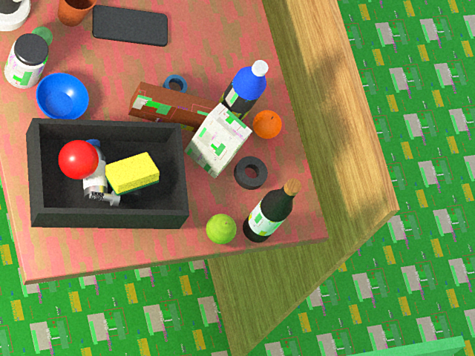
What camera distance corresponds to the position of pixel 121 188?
296.5cm

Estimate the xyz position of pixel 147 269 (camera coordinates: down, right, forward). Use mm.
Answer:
(240, -236, 4004)

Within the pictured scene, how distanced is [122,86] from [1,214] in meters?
0.917

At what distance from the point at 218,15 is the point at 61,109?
1.419 ft

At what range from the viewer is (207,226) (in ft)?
9.995

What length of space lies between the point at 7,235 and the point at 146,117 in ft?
3.059

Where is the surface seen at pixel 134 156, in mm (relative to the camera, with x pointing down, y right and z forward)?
(-43, -202, 3008)

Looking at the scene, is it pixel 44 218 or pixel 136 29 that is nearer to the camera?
pixel 44 218

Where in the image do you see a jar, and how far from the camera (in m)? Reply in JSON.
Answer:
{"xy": [26, 61], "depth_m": 2.980}

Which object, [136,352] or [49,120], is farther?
[136,352]

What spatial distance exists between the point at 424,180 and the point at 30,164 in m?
1.678

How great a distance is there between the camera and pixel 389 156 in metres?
4.372

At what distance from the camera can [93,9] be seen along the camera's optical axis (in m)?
3.194

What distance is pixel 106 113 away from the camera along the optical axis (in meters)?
3.116

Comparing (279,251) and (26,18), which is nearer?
(26,18)

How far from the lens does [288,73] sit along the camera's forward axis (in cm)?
344.2

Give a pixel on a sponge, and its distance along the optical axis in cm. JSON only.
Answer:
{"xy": [131, 173], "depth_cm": 297.5}

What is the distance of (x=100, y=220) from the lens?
297.2 centimetres

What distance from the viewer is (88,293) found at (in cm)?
392.8
